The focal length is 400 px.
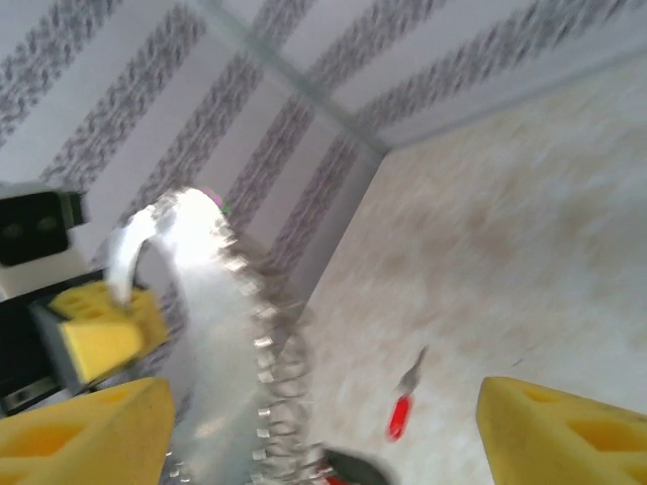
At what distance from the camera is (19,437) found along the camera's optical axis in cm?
6.8

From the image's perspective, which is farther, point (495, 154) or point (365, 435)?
point (495, 154)

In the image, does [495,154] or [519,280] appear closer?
[519,280]

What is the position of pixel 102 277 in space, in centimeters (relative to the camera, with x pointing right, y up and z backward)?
(-13.8, -1.9, -24.7)

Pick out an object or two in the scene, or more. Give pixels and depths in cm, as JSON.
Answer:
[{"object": "red key", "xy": [401, 417], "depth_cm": 43.0}]

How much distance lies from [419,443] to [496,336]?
132mm

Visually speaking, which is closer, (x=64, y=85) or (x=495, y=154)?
(x=495, y=154)

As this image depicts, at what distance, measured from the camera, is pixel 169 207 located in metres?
0.157

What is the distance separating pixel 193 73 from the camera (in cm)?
76.0

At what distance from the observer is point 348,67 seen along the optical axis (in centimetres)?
75.1

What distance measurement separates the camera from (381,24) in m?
0.628

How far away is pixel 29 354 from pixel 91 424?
207mm

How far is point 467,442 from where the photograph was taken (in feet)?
1.169

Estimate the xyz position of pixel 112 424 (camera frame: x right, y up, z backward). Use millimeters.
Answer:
(-38, -32, -70)

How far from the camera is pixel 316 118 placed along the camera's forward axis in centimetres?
87.7

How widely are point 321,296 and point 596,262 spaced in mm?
479

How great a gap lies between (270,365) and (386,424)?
0.347 m

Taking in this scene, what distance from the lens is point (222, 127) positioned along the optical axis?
2.577 feet
